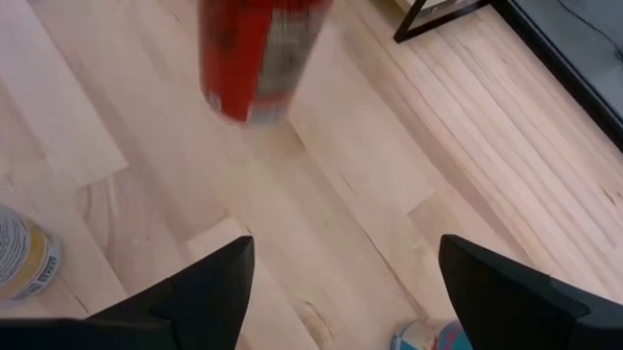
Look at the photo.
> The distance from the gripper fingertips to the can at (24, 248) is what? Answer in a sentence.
Distance from the claw tips to the can at (24, 248) is estimated at 19.2 centimetres.
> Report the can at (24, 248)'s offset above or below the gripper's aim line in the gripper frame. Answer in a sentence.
For the arm to point straight at the can at (24, 248), its up/down shift in gripper coordinates is 4.1 centimetres down.
